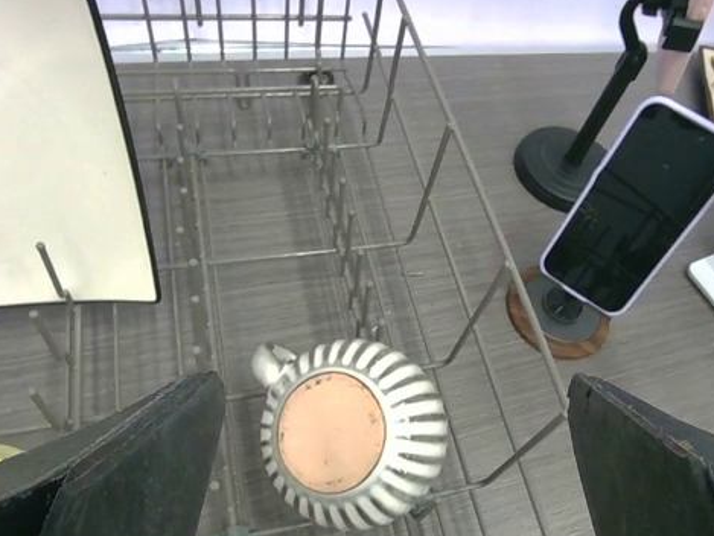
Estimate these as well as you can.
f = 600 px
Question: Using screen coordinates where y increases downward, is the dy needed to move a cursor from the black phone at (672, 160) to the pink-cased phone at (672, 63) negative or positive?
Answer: Negative

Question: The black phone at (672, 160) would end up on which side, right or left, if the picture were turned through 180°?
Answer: Left

